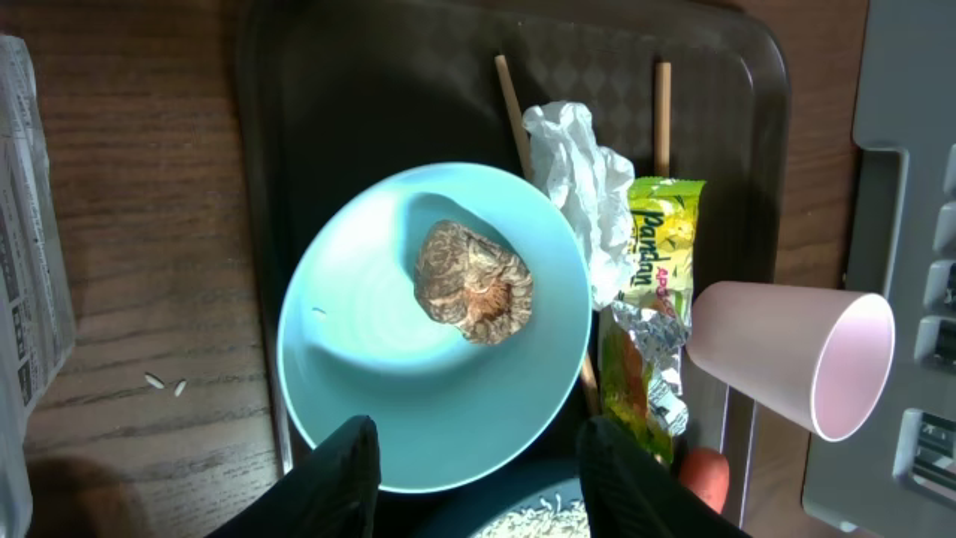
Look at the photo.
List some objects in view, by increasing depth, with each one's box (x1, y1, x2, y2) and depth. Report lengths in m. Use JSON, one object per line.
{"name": "crumpled white plastic wrapper", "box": [523, 102, 635, 311], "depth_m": 0.180}
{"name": "black tray", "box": [236, 0, 789, 523], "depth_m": 0.184}
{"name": "brown dried flower", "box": [414, 220, 533, 344], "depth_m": 0.191}
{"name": "light blue plate", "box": [278, 163, 590, 493], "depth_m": 0.202}
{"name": "bowl of rice", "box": [415, 460, 590, 538], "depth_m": 0.206}
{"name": "wooden chopstick", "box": [494, 55, 600, 415], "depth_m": 0.220}
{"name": "pink cup", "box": [686, 282, 895, 441], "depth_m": 0.221}
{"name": "wooden chopstick", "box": [654, 63, 672, 178], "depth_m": 0.254}
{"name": "yellow green candy wrapper", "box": [599, 178, 704, 463], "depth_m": 0.272}
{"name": "gray laptop", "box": [804, 0, 956, 538], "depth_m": 0.365}

